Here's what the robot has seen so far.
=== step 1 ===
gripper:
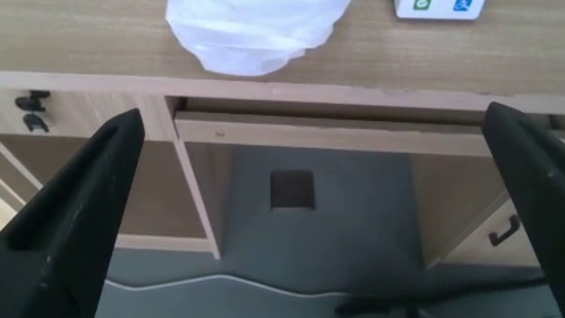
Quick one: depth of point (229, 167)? about 1147 millimetres
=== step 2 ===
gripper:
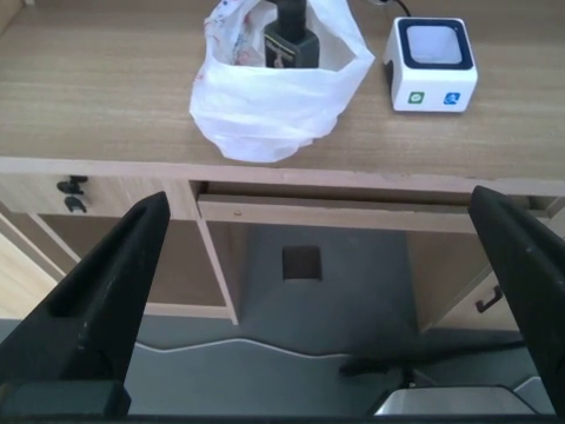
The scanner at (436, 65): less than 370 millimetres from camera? nope
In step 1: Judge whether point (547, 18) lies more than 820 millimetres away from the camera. nope
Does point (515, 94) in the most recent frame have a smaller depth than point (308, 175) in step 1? yep
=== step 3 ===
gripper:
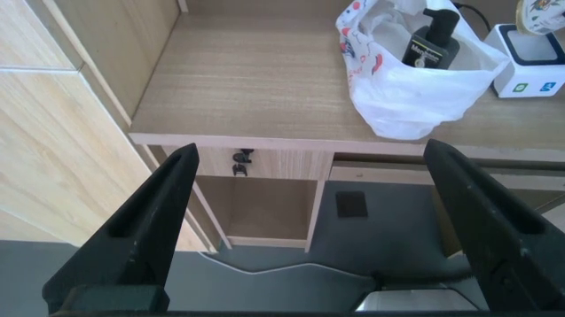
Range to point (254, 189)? about 1035 millimetres
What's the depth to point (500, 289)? about 84 millimetres
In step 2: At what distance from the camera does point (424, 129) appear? about 485 millimetres
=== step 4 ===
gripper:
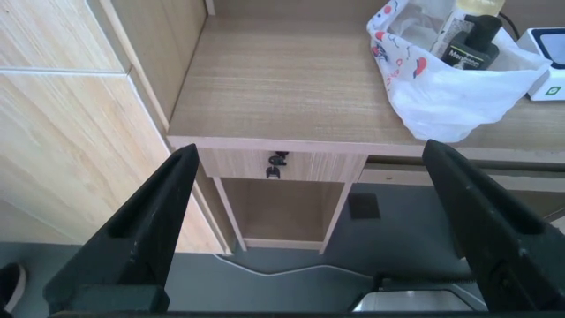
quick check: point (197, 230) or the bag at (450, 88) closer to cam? the bag at (450, 88)
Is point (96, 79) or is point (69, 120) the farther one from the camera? point (69, 120)
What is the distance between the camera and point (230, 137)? about 424 millimetres
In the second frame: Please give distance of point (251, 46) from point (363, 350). about 808 millimetres
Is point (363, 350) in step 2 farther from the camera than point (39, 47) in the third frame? yep
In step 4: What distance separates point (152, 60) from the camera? about 378 millimetres
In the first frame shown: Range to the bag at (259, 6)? about 370 millimetres
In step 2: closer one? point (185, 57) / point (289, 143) point (289, 143)
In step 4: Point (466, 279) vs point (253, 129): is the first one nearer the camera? nope
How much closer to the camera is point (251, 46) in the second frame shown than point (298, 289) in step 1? 480 millimetres
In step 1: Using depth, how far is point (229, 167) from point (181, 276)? about 294 millimetres
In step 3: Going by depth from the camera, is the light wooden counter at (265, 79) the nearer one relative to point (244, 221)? yep
